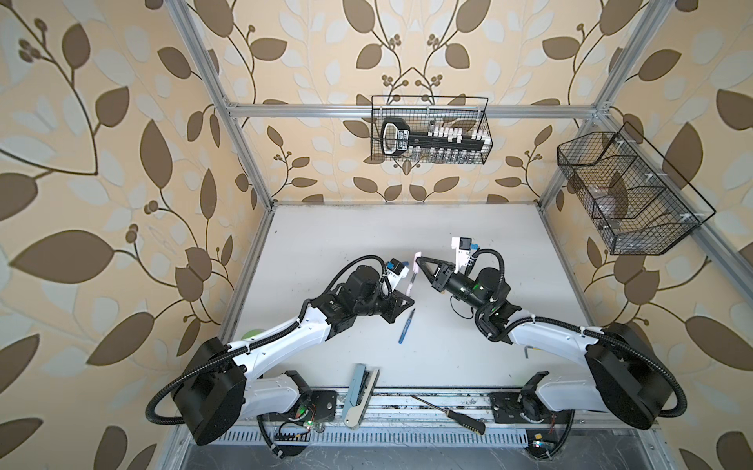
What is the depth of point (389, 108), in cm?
91.2
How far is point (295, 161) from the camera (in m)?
1.10
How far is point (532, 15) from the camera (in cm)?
75.0
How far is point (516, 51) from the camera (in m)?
0.81
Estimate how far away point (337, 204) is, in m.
1.23
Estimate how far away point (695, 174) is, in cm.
64.5
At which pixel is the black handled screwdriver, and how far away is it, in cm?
(473, 425), 70.5 cm
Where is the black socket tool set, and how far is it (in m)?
(396, 137), 0.848 m
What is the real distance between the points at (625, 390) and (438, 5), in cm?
89.7
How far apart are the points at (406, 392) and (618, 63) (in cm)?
110.5
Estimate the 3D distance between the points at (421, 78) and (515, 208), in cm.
65.5
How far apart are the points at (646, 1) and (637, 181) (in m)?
0.45
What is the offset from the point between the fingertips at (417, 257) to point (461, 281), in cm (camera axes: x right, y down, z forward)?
9.8, 5.3, -6.5
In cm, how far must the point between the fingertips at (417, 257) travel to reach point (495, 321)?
24.1
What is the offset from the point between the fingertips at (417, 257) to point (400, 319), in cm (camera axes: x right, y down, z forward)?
-3.9, 20.8, 14.3
